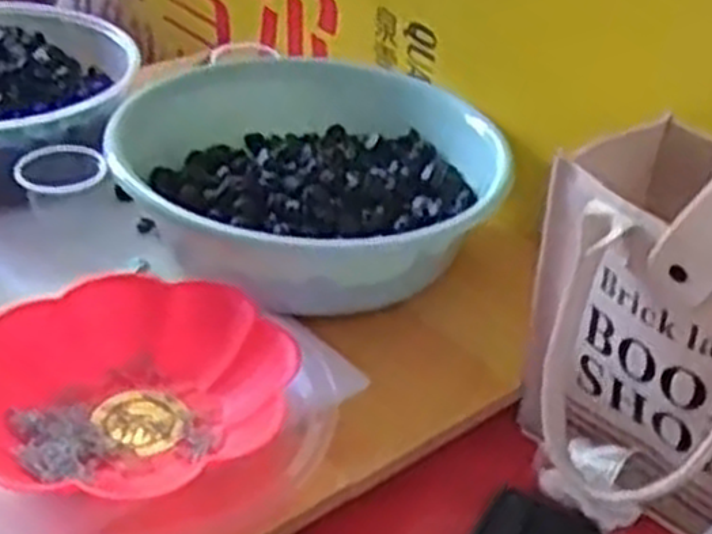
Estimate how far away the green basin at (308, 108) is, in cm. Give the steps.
Endpoints: (103, 153), (511, 179)
True span ≈ 32.6 cm
Apparent span = √((511 − 103)² + (179 − 153)²) = 409 px
Focal length ≈ 1070 px
Depth = focal length × true span / apparent span = 1070 × 32.6 / 409 = 85.3 cm
